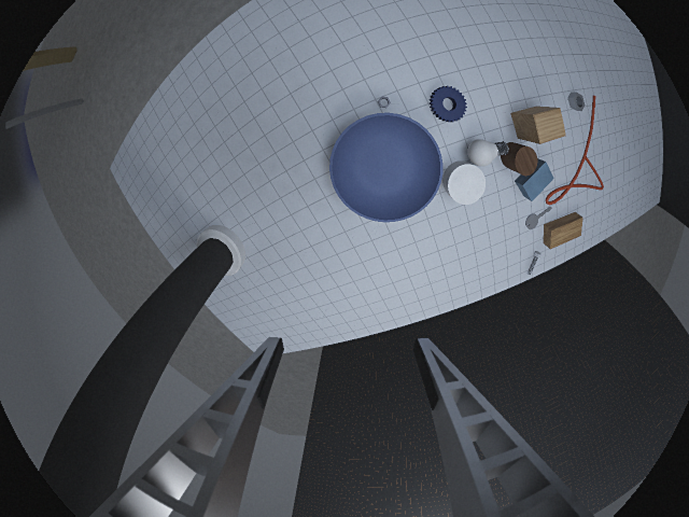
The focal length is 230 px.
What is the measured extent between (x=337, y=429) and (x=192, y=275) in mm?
581

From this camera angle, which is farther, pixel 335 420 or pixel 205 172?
pixel 335 420

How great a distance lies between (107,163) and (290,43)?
222.7cm

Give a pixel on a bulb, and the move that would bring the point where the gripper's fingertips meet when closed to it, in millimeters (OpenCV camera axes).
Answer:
(486,151), offset (159, -157, 121)

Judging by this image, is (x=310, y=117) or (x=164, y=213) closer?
(x=310, y=117)

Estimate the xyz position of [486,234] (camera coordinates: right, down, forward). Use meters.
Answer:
(0.211, -0.036, 0.300)

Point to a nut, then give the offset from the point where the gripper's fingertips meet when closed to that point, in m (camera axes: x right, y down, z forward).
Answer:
(385,98), offset (0.045, -0.215, 0.126)

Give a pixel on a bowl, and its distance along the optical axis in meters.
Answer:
(385, 167), 0.263 meters

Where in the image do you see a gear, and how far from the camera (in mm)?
(455, 100), 200 mm

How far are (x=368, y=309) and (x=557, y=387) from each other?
517 millimetres

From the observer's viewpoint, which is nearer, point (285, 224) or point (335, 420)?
point (285, 224)

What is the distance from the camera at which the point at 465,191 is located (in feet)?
0.815

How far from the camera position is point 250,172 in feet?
0.929

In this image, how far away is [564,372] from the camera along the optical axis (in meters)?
0.334

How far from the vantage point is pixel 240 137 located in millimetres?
256

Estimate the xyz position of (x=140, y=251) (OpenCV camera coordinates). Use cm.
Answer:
(-190.6, -6.5, 157.6)

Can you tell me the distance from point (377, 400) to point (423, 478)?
27.2 cm

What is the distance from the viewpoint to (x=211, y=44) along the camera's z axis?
17.7cm

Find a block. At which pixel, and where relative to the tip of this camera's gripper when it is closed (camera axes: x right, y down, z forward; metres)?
[538, 124], offset (0.214, -0.184, 0.073)

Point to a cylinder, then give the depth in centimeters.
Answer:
(520, 158), 20.2 centimeters

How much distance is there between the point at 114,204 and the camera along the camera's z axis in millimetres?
1314

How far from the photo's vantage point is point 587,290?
0.428 m

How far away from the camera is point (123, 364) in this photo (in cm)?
11.9
